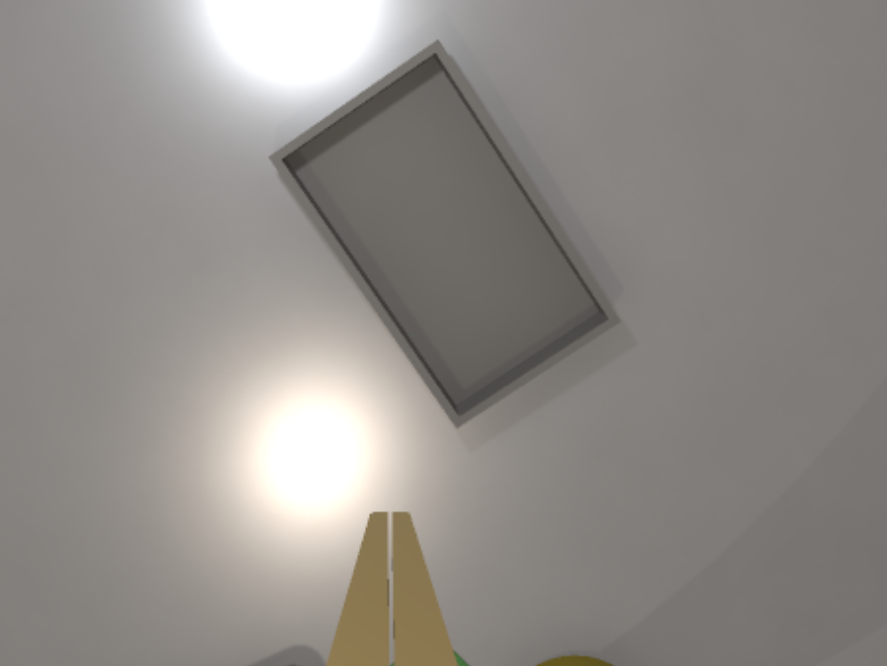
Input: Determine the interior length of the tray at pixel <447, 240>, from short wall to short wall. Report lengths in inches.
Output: approximately 6.5 inches
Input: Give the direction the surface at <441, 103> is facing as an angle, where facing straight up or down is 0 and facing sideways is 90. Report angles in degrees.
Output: approximately 0°
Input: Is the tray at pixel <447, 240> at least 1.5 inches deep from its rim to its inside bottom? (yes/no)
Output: no
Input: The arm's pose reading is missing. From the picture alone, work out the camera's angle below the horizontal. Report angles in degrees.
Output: approximately 77°
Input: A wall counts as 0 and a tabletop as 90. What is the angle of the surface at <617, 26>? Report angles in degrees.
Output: approximately 90°
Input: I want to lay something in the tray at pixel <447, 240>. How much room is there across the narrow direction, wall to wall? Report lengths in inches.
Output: approximately 3.8 inches
